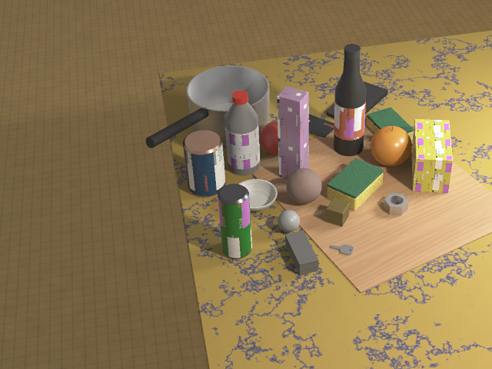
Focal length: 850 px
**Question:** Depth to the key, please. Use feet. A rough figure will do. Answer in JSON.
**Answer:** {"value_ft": 5}

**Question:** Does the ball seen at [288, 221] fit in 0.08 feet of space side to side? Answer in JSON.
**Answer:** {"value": false}

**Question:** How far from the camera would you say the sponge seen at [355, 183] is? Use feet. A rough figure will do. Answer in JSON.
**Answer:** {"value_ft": 5}

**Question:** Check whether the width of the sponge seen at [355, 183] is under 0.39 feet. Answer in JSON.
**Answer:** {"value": true}

